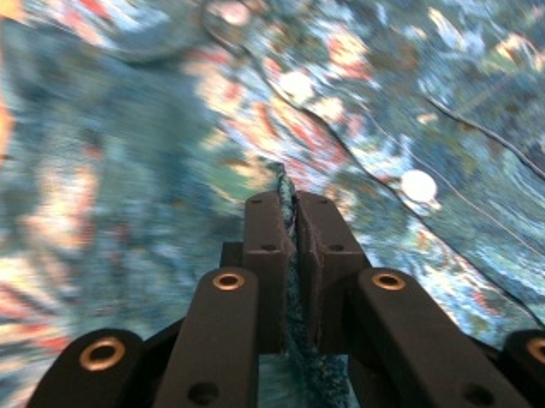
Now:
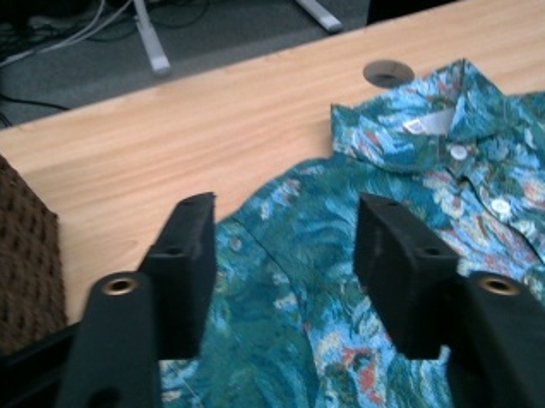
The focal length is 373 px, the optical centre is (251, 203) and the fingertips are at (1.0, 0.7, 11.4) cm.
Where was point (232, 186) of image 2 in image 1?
out of view
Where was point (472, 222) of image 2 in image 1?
[252, 116]
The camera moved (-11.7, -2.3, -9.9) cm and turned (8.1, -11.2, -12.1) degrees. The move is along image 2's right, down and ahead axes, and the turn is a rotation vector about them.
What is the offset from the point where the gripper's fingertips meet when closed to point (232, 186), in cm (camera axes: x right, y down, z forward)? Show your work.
Match in image 1: out of view, so can't triangulate
Depth by eye ≈ 29.3 cm
Right of the camera = (x - centre x) * depth / focal length = (232 - 251) * 29.3 / 373 = -1.5 cm
Down from the camera = (y - centre y) * depth / focal length = (186 - 203) * 29.3 / 373 = -1.3 cm
From the fingertips = (right, down, depth) - fingertips = (-1.5, -1.3, 29.3) - (1.0, 0.7, 11.4) = (-2.5, -2.0, 17.9) cm
Between the fingers? no
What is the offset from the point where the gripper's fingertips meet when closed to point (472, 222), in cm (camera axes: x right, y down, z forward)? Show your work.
Match in image 1: (252, 116)
Lens distortion: small
With the camera's turn undone = (252, 116) rotated by (-8.1, 11.2, 12.1) degrees = (338, 178)
Parallax in x = 338 - 472 = -134 px
Pixels from centre = 338 - 251 = 87 px
Depth = (focal length * move right - pixels from centre * move ahead) / parallax = (373 * (-11.7) - 87 * (-9.9)) / (-134) = (-4364.1 - (-861.3)) / (-134) = -3502.8 / (-134) = 26.1 cm
Right of the camera = (x - centre x) * depth / focal length = (472 - 251) * 26.1 / 373 = 15.5 cm
Down from the camera = (y - centre y) * depth / focal length = (222 - 203) * 26.1 / 373 = 1.3 cm
From the fingertips = (right, down, depth) - fingertips = (15.5, 1.3, 26.1) - (1.0, 0.7, 11.4) = (14.5, 0.6, 14.7) cm
Between the fingers? no
